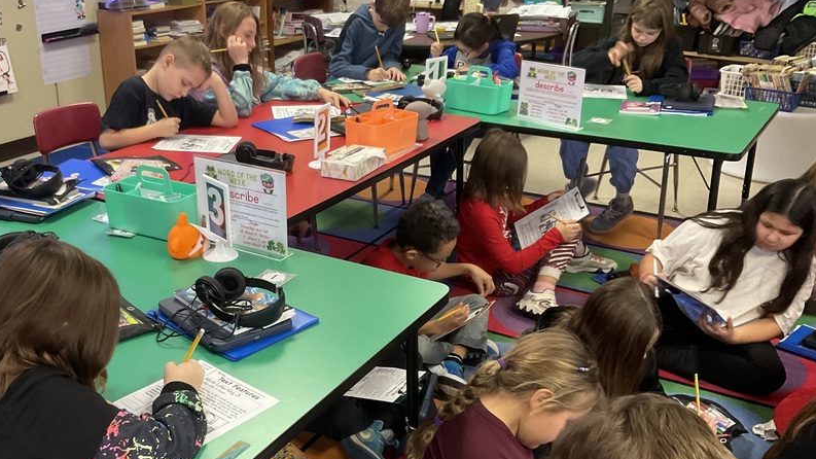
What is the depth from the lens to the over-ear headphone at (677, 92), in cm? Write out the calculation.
Edges: (658, 92), (701, 92)
Real size parallel to the image plane ≈ 17.5 cm
Size in the image = 701 − 658 = 43 px
Focal length ≈ 880 px
Distance = focal length × real size ÷ size in the image = 880 × 17.5 ÷ 43 = 358.1 cm
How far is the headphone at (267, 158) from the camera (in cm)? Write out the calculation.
Edges: (234, 149), (293, 167)
Real size parallel to the image plane ≈ 20.0 cm
Size in the image = √((293 − 234)² + (167 − 149)²) = 62 px
Distance = focal length × real size ÷ size in the image = 880 × 20.0 ÷ 62 = 283.9 cm
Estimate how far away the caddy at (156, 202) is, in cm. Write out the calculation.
Edges: (105, 202), (197, 202)
Real size parallel to the image plane ≈ 24.5 cm
Size in the image = 197 − 105 = 92 px
Distance = focal length × real size ÷ size in the image = 880 × 24.5 ÷ 92 = 234.3 cm
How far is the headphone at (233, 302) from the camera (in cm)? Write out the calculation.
Edges: (195, 282), (282, 314)
Real size parallel to the image plane ≈ 18.7 cm
Size in the image = √((282 − 195)² + (314 − 282)²) = 93 px
Distance = focal length × real size ÷ size in the image = 880 × 18.7 ÷ 93 = 176.9 cm
